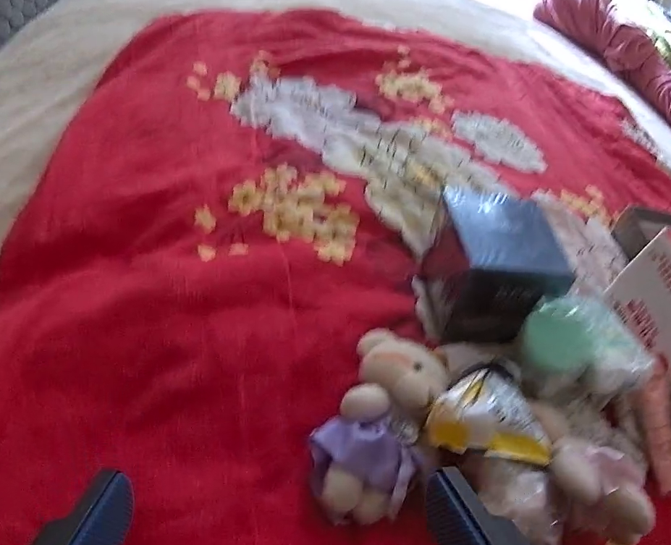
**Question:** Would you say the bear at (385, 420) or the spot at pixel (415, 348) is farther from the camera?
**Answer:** The more distant is the spot at pixel (415, 348).

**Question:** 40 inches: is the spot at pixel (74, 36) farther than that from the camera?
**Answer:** No

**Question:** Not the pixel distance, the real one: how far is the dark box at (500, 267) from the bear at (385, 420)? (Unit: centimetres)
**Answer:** Estimated: 10.7 centimetres.

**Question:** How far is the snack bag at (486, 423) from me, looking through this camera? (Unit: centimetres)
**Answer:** 17.6 centimetres or so.

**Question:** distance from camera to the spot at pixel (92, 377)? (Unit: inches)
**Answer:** 8.0 inches.

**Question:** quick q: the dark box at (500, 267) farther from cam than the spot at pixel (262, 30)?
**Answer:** No

